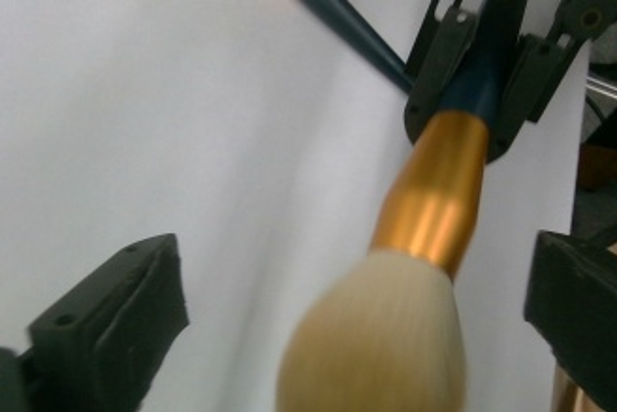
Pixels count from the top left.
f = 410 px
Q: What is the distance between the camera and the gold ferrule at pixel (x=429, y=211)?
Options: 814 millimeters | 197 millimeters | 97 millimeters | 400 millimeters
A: 97 millimeters
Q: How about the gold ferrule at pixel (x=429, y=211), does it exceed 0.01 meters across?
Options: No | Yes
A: Yes
